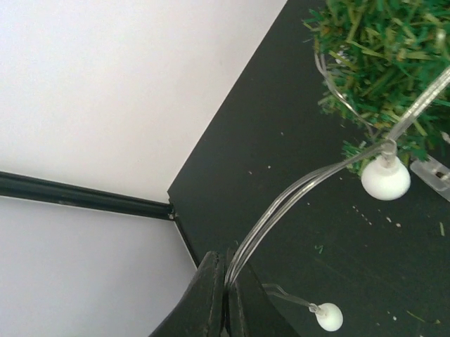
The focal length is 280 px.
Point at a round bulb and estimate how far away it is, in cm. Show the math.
Position in the image: (330, 319)
Edges: (316, 316), (342, 316)
Apparent size = 342 - 316 = 26 px
Actual size ≈ 2.9 cm
Depth = focal length · actual size / apparent size = 280 · 2.9 / 26 = 31.2 cm
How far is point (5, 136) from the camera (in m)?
0.440
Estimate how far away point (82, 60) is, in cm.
42.7
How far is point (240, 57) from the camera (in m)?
0.548
